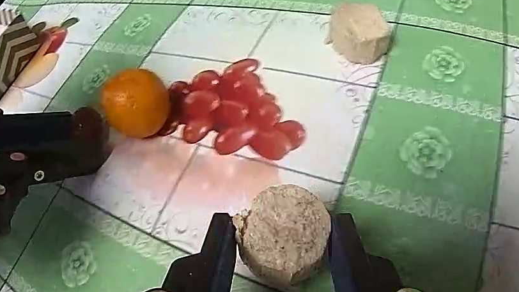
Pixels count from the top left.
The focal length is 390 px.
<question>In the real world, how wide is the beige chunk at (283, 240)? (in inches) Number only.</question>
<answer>1.2</answer>
